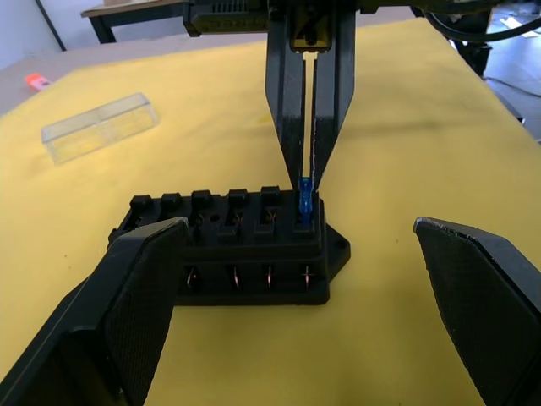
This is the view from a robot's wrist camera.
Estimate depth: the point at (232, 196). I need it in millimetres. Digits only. 142
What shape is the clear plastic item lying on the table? Rectangular
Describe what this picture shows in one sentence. A black gripper holds a small blue fuse at one end of a black fuse box on a yellow surface, with a clear plastic cover lying behind it.
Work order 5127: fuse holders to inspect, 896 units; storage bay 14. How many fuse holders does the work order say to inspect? 896 units
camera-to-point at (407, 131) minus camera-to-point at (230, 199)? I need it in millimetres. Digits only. 82
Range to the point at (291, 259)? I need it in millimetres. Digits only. 123
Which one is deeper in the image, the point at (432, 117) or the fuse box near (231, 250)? point at (432, 117)
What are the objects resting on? A yellow tabletop
